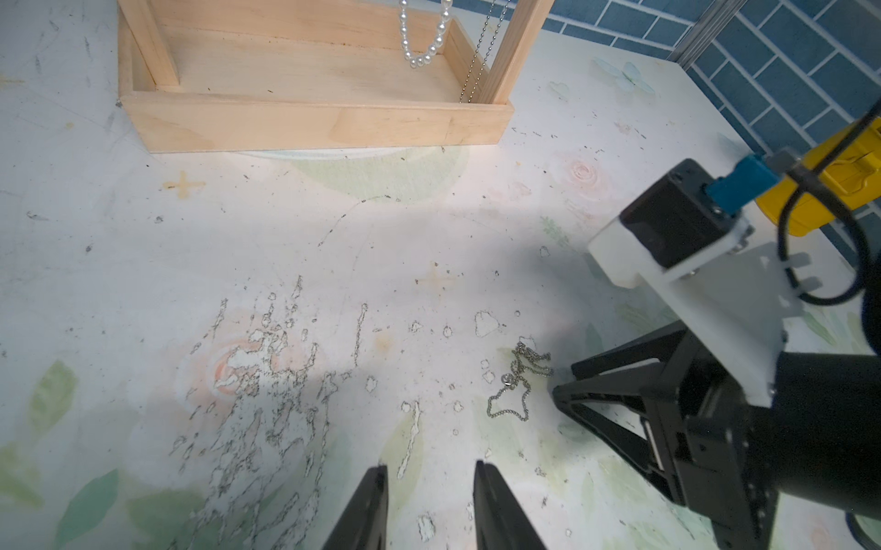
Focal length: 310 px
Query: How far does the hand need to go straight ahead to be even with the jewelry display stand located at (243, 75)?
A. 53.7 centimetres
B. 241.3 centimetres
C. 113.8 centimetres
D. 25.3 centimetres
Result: D. 25.3 centimetres
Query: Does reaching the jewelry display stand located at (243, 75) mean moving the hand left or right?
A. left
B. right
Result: A. left
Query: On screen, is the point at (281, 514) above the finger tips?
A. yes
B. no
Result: B. no
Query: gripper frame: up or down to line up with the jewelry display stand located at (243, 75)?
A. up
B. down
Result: A. up
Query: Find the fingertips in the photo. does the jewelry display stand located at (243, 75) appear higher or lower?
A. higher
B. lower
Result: A. higher
